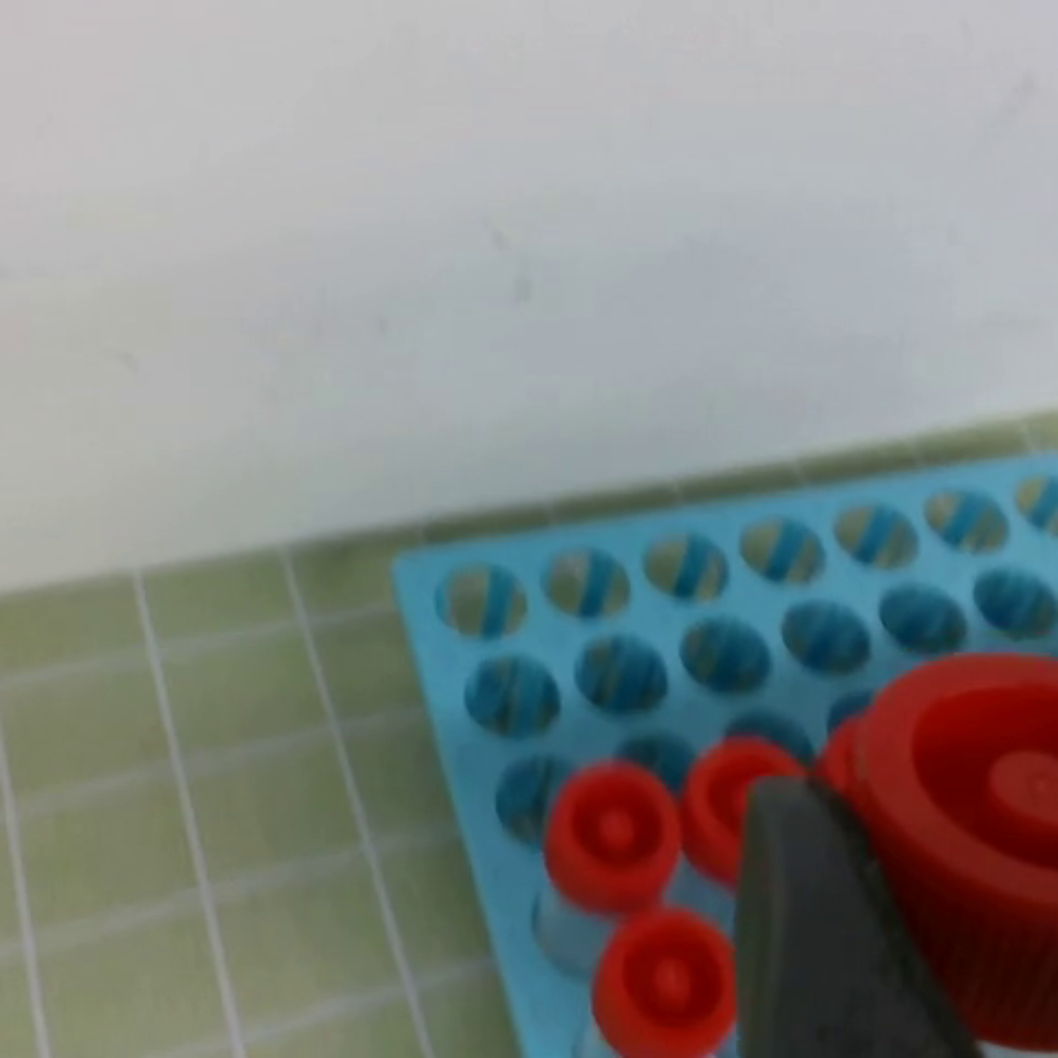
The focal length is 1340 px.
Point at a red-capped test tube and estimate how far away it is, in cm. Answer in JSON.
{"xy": [613, 827], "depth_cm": 29.3}
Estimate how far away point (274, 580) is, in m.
0.453
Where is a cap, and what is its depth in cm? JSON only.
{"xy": [662, 986], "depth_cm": 27.4}
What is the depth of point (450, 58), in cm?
32.5
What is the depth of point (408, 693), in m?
0.432
